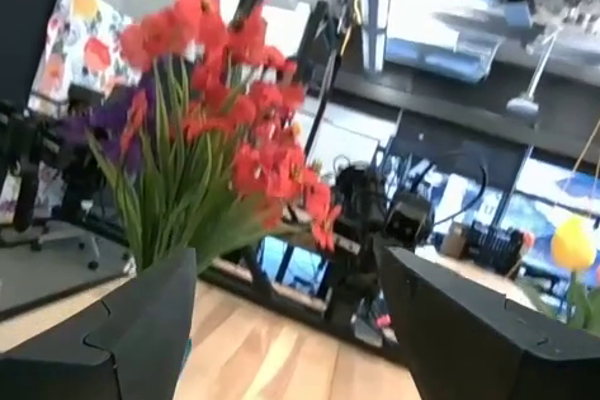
Whether the yellow tulip @ x=573, y=252 is to the gripper's right. Write 1 for yes and 0 for no. -> 1
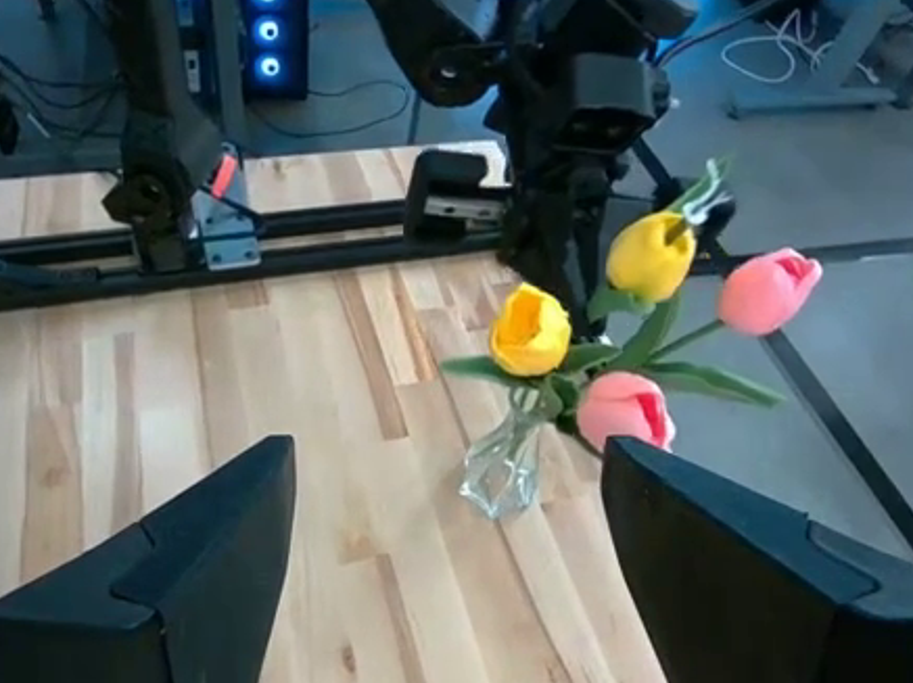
Whether the yellow tulip @ x=533, y=331 is to the gripper's right. Write 1 for yes and 0 for no. -> 1
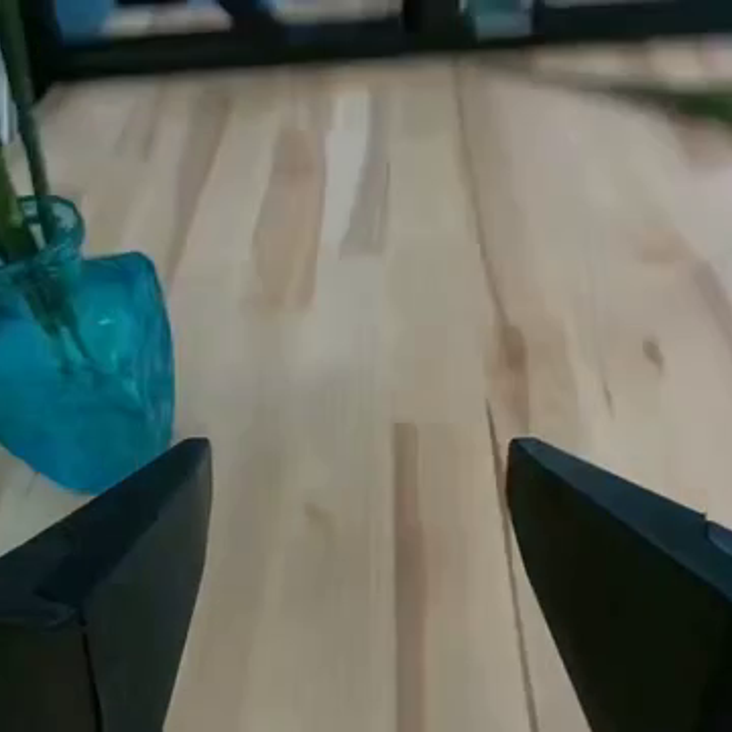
Whether the blue vase @ x=62, y=358 is to the gripper's right. Write 1 for yes and 0 for no. -> 0
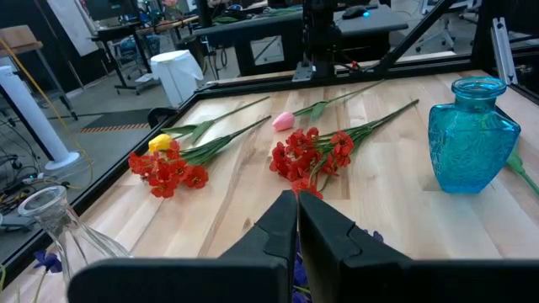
Whether the purple flower @ x=47, y=259 is to the gripper's right. Write 1 for yes and 0 for no. -> 0
